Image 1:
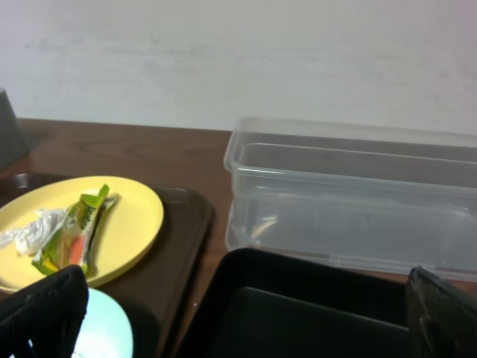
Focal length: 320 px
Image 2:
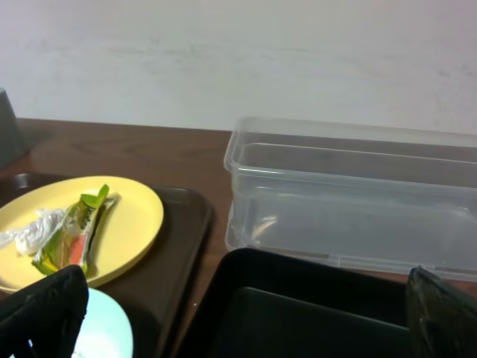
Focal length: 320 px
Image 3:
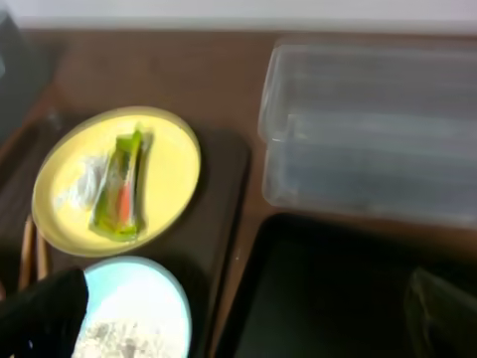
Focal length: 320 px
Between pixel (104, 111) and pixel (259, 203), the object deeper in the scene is pixel (104, 111).
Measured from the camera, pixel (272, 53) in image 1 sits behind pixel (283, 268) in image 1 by 257 mm.
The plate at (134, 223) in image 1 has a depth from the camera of 368 mm.
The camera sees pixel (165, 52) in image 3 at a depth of 517 mm.
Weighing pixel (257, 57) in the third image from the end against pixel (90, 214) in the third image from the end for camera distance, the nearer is pixel (90, 214) in the third image from the end.
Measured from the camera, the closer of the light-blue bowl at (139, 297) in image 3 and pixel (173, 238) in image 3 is the light-blue bowl at (139, 297) in image 3.
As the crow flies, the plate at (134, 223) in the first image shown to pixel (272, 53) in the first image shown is 361 mm.
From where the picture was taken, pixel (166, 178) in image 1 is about 469 mm away.
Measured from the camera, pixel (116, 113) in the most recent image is 416 mm away.
